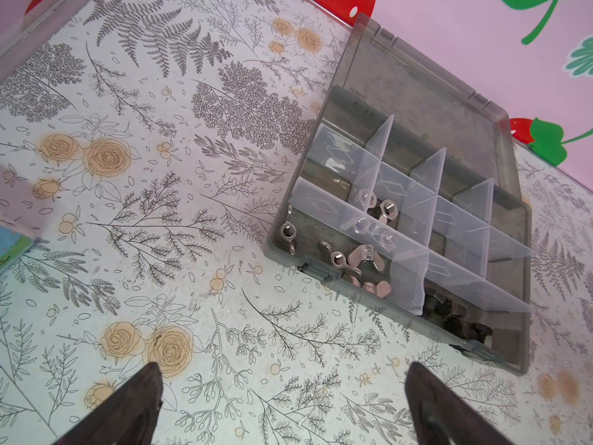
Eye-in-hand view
**Question:** Which way and how far, horizontally and vertically, to line the fingers up with the translucent smoky-grey plastic organizer box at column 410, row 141? I need it in m. Reply in plain English.
**Answer:** Needs 0.157 m right and 0.045 m up to point at the translucent smoky-grey plastic organizer box.

